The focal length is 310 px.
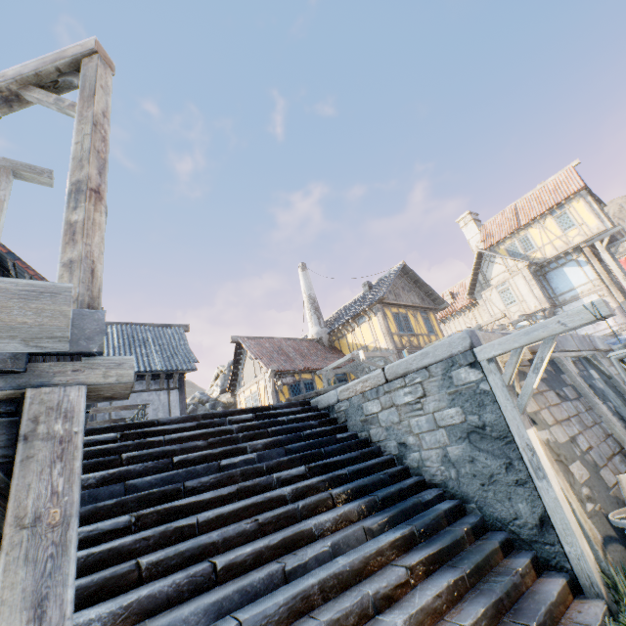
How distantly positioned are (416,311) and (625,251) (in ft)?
146

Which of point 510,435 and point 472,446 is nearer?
point 510,435

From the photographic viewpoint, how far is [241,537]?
134 inches

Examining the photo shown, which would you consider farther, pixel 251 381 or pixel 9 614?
pixel 251 381

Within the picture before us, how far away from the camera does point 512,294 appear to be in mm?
22469

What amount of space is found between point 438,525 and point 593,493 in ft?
7.11

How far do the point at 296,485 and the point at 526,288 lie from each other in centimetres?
2335

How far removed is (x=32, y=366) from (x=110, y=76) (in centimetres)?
302

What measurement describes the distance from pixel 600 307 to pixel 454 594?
333 centimetres

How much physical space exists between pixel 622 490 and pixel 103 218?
6163 millimetres

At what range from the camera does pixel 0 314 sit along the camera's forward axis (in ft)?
3.61

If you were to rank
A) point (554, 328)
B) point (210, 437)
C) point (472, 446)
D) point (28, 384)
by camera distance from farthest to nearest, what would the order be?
point (210, 437)
point (472, 446)
point (554, 328)
point (28, 384)

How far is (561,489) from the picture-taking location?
146 inches

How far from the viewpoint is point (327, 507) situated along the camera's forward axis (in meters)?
4.11

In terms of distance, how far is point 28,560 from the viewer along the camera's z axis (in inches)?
51.7

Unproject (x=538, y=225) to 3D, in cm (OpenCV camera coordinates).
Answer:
(1567, -608, 2175)

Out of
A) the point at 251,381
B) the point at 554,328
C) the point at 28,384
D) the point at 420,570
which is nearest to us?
the point at 28,384

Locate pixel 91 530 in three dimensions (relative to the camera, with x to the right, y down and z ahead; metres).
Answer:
(-2.23, 2.19, 3.15)

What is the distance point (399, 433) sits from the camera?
5.39 meters

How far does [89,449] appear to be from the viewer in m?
4.39

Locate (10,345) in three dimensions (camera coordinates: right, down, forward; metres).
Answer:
(-1.18, 0.13, 1.22)

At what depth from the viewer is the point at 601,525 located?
12.6ft

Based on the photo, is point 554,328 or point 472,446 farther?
point 472,446
